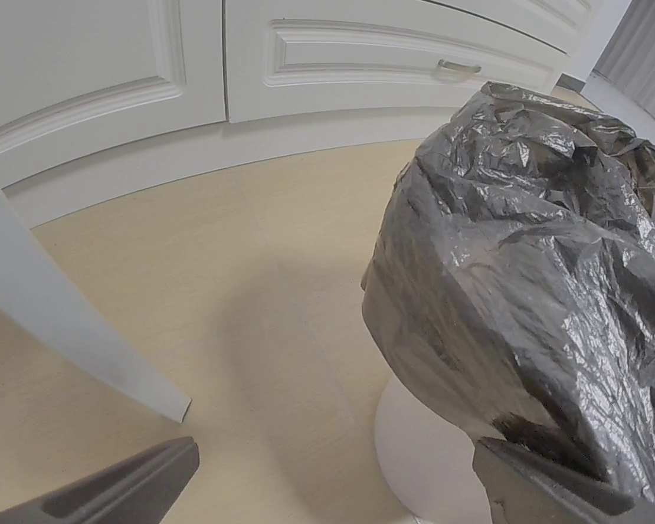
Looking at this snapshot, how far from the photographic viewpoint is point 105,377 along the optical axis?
13.0cm

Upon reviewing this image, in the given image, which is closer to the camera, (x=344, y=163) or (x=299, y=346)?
(x=299, y=346)

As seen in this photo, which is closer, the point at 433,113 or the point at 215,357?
the point at 215,357

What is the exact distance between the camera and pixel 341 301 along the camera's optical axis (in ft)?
1.141

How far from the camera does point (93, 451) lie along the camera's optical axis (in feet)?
0.682

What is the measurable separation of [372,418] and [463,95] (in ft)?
1.979

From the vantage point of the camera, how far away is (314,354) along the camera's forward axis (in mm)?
305

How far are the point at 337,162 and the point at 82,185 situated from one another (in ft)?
1.267

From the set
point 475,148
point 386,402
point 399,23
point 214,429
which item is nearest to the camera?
point 475,148

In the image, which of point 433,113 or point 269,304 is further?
point 433,113

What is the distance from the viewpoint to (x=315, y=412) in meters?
0.269

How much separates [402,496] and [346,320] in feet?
0.621

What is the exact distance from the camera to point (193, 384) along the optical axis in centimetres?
26.7

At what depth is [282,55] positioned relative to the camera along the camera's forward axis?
35.0 centimetres

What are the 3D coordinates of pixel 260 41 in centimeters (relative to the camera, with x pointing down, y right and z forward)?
(-26.5, -8.0, 32.2)

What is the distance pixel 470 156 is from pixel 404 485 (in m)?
0.280

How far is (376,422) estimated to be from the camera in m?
0.269

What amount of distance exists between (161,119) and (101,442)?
1.193 feet

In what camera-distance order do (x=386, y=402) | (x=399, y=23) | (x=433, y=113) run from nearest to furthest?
1. (x=386, y=402)
2. (x=399, y=23)
3. (x=433, y=113)

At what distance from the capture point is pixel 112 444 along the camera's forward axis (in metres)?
0.217

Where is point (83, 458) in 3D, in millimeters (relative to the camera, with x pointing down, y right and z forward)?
(176, -230, 202)

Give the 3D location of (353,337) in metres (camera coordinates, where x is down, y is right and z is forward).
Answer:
(0.081, 0.028, 0.324)

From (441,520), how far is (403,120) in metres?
0.606
